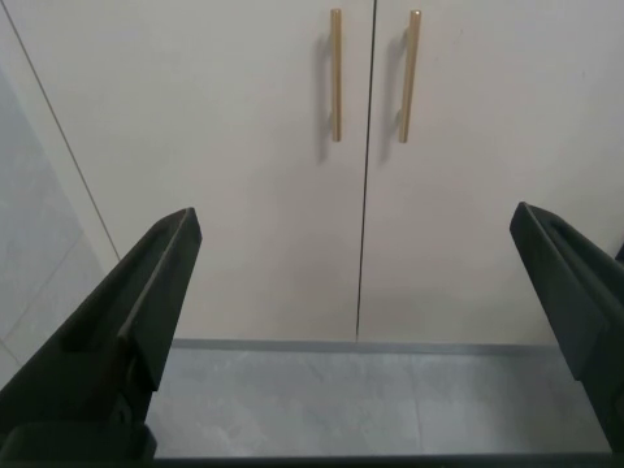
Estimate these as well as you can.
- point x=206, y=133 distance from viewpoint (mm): 550
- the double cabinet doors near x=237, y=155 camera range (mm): 569
